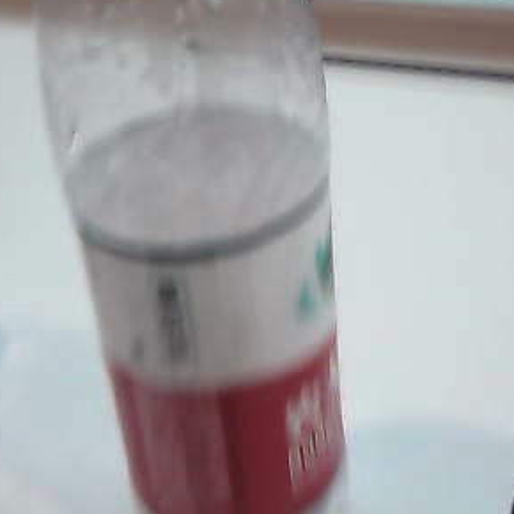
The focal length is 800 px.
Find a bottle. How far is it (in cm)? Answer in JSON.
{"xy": [181, 41], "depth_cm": 15.7}
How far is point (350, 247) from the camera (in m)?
0.384
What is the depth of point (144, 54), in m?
0.157
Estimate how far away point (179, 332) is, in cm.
18.0
